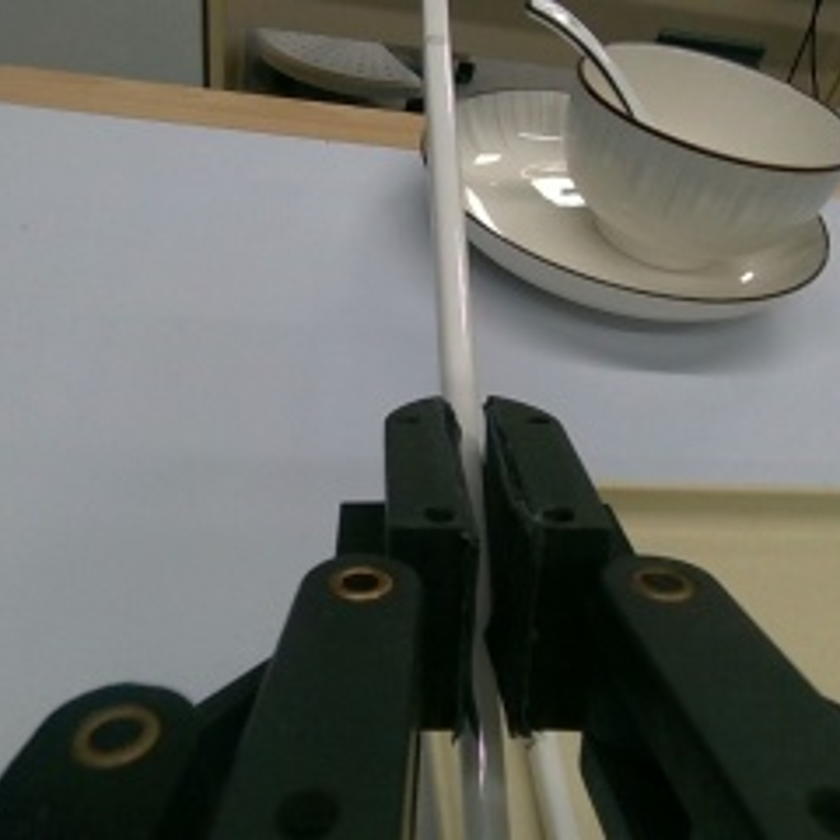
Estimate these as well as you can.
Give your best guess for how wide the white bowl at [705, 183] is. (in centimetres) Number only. 9.9
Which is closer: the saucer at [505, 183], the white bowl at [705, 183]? white bowl
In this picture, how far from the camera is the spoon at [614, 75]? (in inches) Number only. 12.2
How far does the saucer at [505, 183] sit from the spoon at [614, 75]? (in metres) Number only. 0.071
